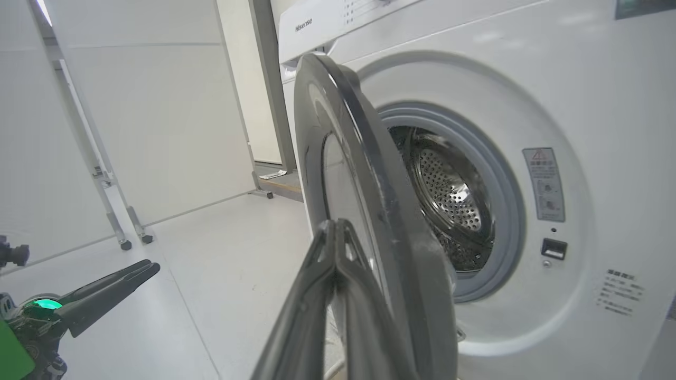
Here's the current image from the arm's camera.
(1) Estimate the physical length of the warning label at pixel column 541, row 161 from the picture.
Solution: 0.085 metres, roughly.
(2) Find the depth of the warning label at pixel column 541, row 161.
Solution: Looks like 0.285 metres.
